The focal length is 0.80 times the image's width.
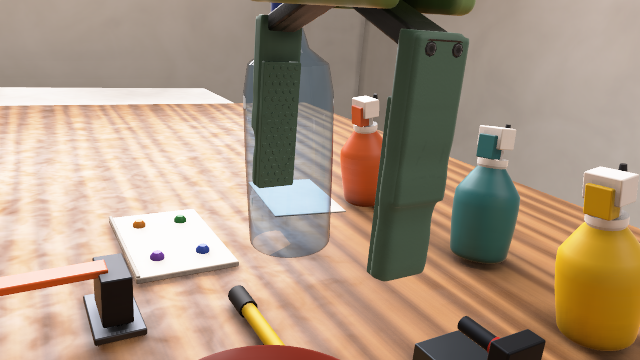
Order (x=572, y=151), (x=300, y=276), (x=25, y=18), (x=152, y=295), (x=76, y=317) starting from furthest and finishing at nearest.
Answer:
(x=25, y=18) → (x=572, y=151) → (x=300, y=276) → (x=152, y=295) → (x=76, y=317)

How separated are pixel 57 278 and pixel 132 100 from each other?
1465 millimetres

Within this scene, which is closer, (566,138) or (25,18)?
(566,138)

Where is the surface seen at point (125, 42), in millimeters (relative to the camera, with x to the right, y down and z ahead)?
(-940, -665, 2486)

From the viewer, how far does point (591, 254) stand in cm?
53.4

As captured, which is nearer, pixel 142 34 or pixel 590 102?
pixel 590 102

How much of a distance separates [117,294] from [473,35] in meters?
2.25

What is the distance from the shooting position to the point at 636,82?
1.79 meters

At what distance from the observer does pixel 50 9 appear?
2.29 meters

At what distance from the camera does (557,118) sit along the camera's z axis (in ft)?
6.77

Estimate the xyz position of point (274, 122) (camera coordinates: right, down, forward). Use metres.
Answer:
(-0.025, -0.031, 0.280)

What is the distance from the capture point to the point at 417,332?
0.57 metres

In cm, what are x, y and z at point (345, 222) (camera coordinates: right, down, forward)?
(4.2, 7.1, 85.5)

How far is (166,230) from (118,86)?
6.605 feet

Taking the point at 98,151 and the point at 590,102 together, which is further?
the point at 590,102

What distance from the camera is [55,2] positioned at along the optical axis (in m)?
2.29

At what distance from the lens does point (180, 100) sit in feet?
6.31

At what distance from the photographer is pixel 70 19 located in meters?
2.34

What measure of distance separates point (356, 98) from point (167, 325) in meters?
0.51

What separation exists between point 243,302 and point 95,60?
223.9 cm

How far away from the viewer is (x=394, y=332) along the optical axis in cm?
56.3

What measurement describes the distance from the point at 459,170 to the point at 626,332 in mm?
709

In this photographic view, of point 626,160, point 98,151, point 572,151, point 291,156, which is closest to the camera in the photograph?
point 291,156
